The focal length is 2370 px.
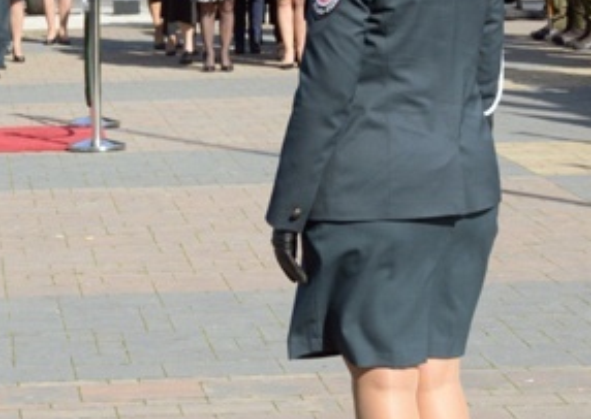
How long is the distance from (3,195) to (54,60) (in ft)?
28.9

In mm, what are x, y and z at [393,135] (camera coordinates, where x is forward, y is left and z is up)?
(5126, -212, 161)

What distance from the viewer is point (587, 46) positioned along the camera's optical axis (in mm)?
21039

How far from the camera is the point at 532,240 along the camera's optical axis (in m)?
10.8

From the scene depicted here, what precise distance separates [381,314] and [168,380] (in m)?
2.83

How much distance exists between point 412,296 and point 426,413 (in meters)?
0.29

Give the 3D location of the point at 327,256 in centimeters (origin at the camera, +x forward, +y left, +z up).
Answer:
(516, -7, -10)

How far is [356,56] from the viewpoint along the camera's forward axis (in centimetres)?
505

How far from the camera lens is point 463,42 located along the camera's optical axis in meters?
5.21

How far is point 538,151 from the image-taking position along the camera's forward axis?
14.1 meters

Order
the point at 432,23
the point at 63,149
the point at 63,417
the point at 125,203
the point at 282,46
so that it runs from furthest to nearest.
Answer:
the point at 282,46
the point at 63,149
the point at 125,203
the point at 63,417
the point at 432,23

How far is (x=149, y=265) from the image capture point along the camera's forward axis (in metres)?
10.3

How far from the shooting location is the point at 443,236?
17.1 ft

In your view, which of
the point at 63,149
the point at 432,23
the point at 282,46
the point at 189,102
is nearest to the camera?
the point at 432,23

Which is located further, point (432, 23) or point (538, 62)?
point (538, 62)

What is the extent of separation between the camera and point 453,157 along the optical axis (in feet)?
17.0

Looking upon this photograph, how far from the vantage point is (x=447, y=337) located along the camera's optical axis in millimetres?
5271

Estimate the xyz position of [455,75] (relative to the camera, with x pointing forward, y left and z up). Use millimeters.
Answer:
(5199, -351, 294)

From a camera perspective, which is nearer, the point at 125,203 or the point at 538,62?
the point at 125,203

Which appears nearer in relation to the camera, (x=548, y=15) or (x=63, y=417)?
(x=63, y=417)

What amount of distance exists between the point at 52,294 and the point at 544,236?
8.27 ft

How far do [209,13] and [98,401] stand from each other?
12.5 meters

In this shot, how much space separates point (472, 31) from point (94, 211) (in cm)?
691
